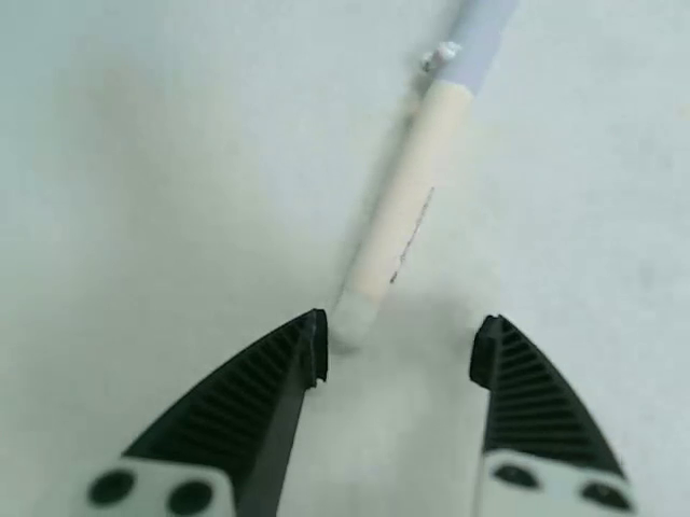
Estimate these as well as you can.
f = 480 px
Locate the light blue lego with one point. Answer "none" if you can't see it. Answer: none
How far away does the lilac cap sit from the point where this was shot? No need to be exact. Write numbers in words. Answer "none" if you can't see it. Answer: one hundred thirty-nine millimetres
